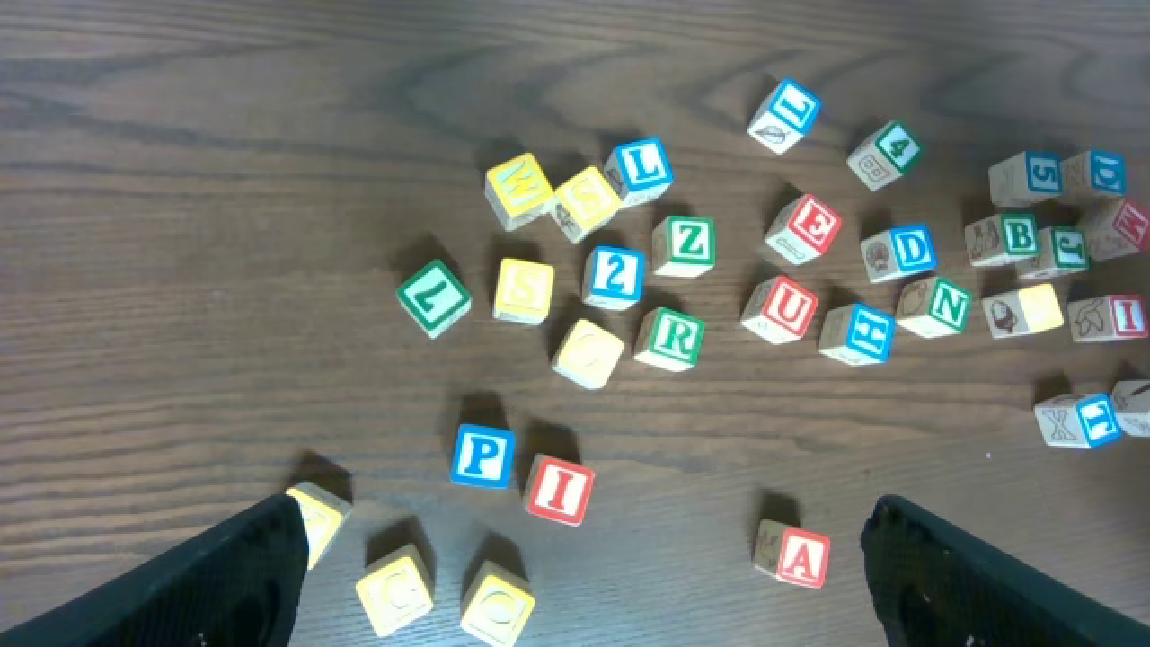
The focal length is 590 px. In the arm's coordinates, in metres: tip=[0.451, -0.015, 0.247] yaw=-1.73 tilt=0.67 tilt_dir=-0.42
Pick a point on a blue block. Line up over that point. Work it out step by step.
Blue block: pixel (486, 443)
Where the gripper would land: (489, 465)
Error right in the picture ~ -0.003 m
Error up in the picture ~ 0.011 m
Picture right, in the arm's axes = (cos(yaw), sin(yaw)) = (cos(-1.73), sin(-1.73)) = (-0.159, -0.987)
Picture up, in the arm's axes = (-sin(yaw), cos(yaw)) = (0.987, -0.159)
Move = error right * picture right + error up * picture up = -0.003 * (-0.159, -0.987) + 0.011 * (0.987, -0.159) = (0.011, 0.001) m
Goal = tip + move = (0.451, -0.015) + (0.011, 0.001) = (0.462, -0.014) m
Length of the move = sqrt(0.011**2 + 0.001**2) = 0.011 m
Lined up before the move (within 0.02 m)? 0.011 < 0.02, so yes
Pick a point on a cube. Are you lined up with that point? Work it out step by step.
Cube: pixel (784, 117)
Where the gripper would land: (489, 465)
Error right in the picture ~ 0.180 m
Error up in the picture ~ 0.220 m
Picture right, in the arm's axes = (cos(yaw), sin(yaw)) = (cos(-1.73), sin(-1.73)) = (-0.159, -0.987)
Picture up, in the arm's axes = (-sin(yaw), cos(yaw)) = (0.987, -0.159)
Move = error right * picture right + error up * picture up = 0.180 * (-0.159, -0.987) + 0.220 * (0.987, -0.159) = (0.189, -0.213) m
Goal = tip + move = (0.451, -0.015) + (0.189, -0.213) = (0.640, -0.228) m
Length of the move = sqrt(0.189**2 + (-0.213)**2) = 0.285 m
Lined up (within 0.02 m)? 0.285 >= 0.02, so no
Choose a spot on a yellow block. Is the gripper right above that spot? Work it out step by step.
Yellow block: pixel (392, 592)
Where the gripper would land: (489, 465)
Error right in the picture ~ -0.046 m
Error up in the picture ~ -0.063 m
Picture right, in the arm's axes = (cos(yaw), sin(yaw)) = (cos(-1.73), sin(-1.73)) = (-0.159, -0.987)
Picture up, in the arm's axes = (-sin(yaw), cos(yaw)) = (0.987, -0.159)
Move = error right * picture right + error up * picture up = -0.046 * (-0.159, -0.987) + (-0.063) * (0.987, -0.159) = (-0.055, 0.055) m
Goal = tip + move = (0.451, -0.015) + (-0.055, 0.055) = (0.396, 0.040) m
Length of the move = sqrt((-0.055)**2 + 0.055**2) = 0.078 m
Lined up (within 0.02 m)? 0.078 >= 0.02, so no
